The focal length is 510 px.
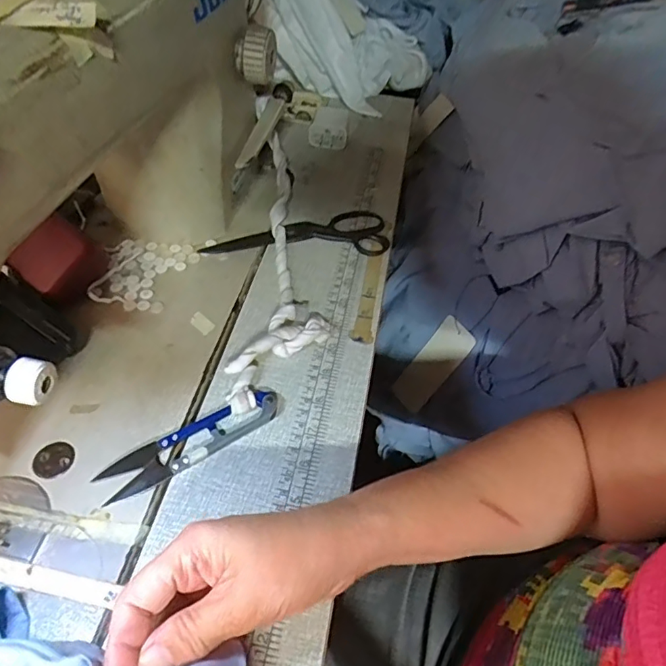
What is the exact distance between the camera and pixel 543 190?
51.1 centimetres

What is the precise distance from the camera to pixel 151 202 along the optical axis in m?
0.427

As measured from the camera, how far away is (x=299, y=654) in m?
0.265

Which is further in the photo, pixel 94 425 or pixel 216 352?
pixel 216 352

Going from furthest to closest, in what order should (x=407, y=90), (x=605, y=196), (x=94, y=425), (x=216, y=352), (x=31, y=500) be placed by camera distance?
(x=407, y=90) → (x=605, y=196) → (x=216, y=352) → (x=94, y=425) → (x=31, y=500)

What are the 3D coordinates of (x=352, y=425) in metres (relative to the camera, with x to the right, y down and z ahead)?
(0.013, 0.064, 0.354)

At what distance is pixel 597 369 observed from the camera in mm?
537

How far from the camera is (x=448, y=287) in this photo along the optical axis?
58.3 cm

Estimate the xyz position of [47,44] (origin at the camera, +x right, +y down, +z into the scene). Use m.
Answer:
(-0.131, -0.132, 0.234)

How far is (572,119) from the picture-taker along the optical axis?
465 mm

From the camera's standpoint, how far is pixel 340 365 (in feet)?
1.273

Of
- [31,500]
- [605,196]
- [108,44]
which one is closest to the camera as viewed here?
[108,44]

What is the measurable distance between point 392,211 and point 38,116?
0.351 m

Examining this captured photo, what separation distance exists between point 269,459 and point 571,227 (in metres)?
0.361

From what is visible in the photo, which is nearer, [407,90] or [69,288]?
[69,288]

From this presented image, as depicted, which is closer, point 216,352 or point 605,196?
point 216,352

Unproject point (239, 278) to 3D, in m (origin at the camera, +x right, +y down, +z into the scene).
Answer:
(-0.081, -0.047, 0.440)

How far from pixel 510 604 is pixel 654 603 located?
0.549 ft

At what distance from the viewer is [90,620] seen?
26.9cm

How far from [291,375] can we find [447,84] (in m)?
0.482

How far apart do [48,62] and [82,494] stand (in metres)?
0.236

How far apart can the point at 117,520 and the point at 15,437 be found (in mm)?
95

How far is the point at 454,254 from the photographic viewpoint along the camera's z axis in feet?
1.875
